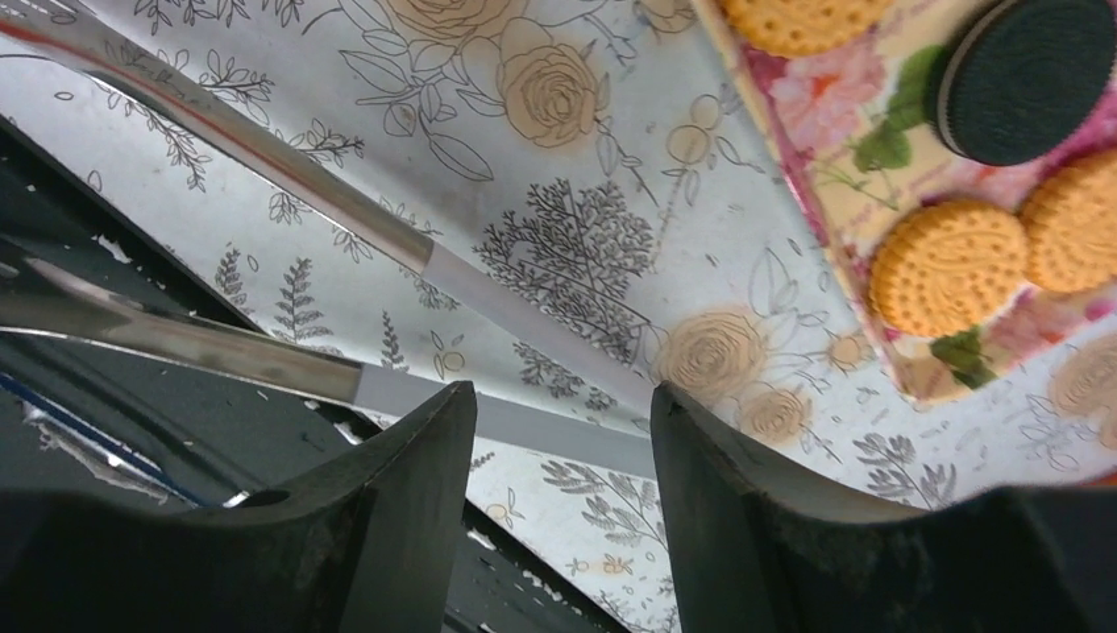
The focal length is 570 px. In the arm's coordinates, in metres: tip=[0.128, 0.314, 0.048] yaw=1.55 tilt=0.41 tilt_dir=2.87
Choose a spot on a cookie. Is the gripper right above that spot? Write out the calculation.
Cookie: pixel (951, 256)
Where the gripper would land: (548, 325)
Offset right in the picture: about 0.128 m
Offset up in the picture: about 0.021 m
Picture right, in the arm's axes = (cos(yaw), sin(yaw)) = (cos(1.55), sin(1.55)) = (0.021, 1.000)
Picture up, in the arm's axes = (-sin(yaw), cos(yaw)) = (-1.000, 0.021)
Move = offset right * picture right + offset up * picture up = 0.128 * (0.021, 1.000) + 0.021 * (-1.000, 0.021) = (-0.018, 0.128) m
Target = tip + move = (0.128, 0.314) + (-0.018, 0.128) = (0.110, 0.442) m
Distance to move = sqrt((-0.018)^2 + 0.128^2) = 0.129 m
Lined up (within 0.02 m)? 0.129 >= 0.02, so no
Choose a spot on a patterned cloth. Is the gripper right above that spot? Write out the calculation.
Patterned cloth: pixel (536, 121)
Where the gripper would land: (548, 325)
Offset right in the picture: about -0.002 m
Offset up in the picture: about 0.062 m
Picture right, in the arm's axes = (cos(yaw), sin(yaw)) = (cos(1.55), sin(1.55)) = (0.021, 1.000)
Picture up, in the arm's axes = (-sin(yaw), cos(yaw)) = (-1.000, 0.021)
Move = offset right * picture right + offset up * picture up = -0.002 * (0.021, 1.000) + 0.062 * (-1.000, 0.021) = (-0.062, -0.001) m
Target = tip + move = (0.128, 0.314) + (-0.062, -0.001) = (0.066, 0.313) m
Distance to move = sqrt((-0.062)^2 + (-0.001)^2) = 0.062 m
Lined up (within 0.02 m)? 0.062 >= 0.02, so no
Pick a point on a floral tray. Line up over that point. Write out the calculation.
Floral tray: pixel (867, 170)
Where the gripper would land: (548, 325)
Offset right in the picture: about 0.099 m
Offset up in the picture: about 0.046 m
Picture right, in the arm's axes = (cos(yaw), sin(yaw)) = (cos(1.55), sin(1.55)) = (0.021, 1.000)
Picture up, in the arm's axes = (-sin(yaw), cos(yaw)) = (-1.000, 0.021)
Move = offset right * picture right + offset up * picture up = 0.099 * (0.021, 1.000) + 0.046 * (-1.000, 0.021) = (-0.044, 0.100) m
Target = tip + move = (0.128, 0.314) + (-0.044, 0.100) = (0.084, 0.414) m
Distance to move = sqrt((-0.044)^2 + 0.100^2) = 0.109 m
Lined up already (within 0.02 m)? 0.109 >= 0.02, so no
